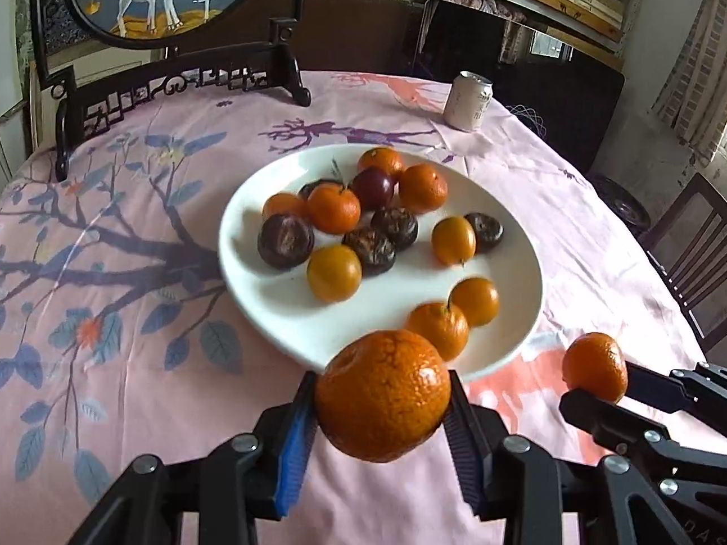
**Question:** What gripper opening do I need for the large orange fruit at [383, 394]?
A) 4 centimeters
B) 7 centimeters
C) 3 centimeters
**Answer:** A)

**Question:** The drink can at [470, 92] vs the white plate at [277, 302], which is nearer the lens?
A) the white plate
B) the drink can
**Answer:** A)

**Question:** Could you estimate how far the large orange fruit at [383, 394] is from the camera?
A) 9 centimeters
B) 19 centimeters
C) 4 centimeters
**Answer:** A)

